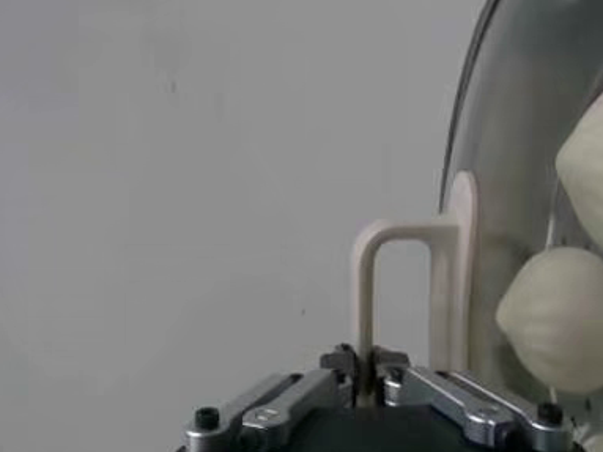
> Please tell me the depth of the point at (156, 153) as seen from the camera. (Unit: millimetres) Tell me briefly.
The point at (156, 153) sits 541 millimeters from the camera.
> Distance of the point at (229, 218) from the lens, in millimetres? Use a full sentence.
The point at (229, 218) lies at roughly 540 millimeters from the camera.
> 300 millimeters — is the point at (62, 218) closer than that to the camera? Yes or no?
No
> Please tell me whether the point at (161, 167) or the point at (246, 448) is farther from the camera. Use a full sentence.
Out of the point at (161, 167) and the point at (246, 448), the one further from the camera is the point at (161, 167).
> Would you say the point at (411, 268) lies more than 200 millimeters from where the camera is? Yes or no?
Yes
> Can you tell how far the point at (402, 259) is from the camera, in millimetres? Use a full sentence.
The range from the camera to the point at (402, 259) is 534 millimeters.
